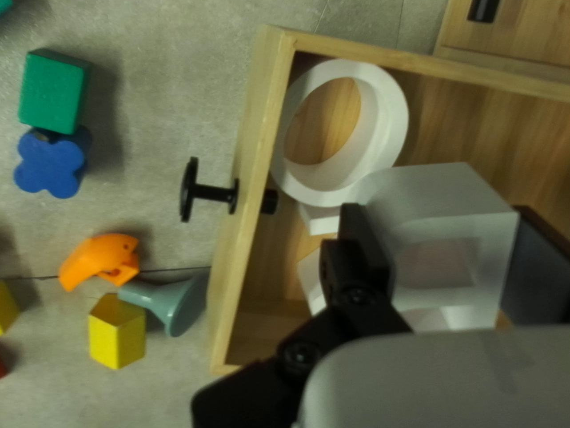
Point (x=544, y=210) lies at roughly 284 millimetres from the camera.
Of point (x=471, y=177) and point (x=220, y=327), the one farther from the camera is point (x=220, y=327).
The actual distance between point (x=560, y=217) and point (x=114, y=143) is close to 270 millimetres.
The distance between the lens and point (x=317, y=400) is 75 millimetres.
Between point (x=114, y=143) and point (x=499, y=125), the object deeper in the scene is point (x=114, y=143).
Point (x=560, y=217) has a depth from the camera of 270 millimetres.
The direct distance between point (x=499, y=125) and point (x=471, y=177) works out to 113 millimetres.
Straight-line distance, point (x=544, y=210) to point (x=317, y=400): 254 millimetres.
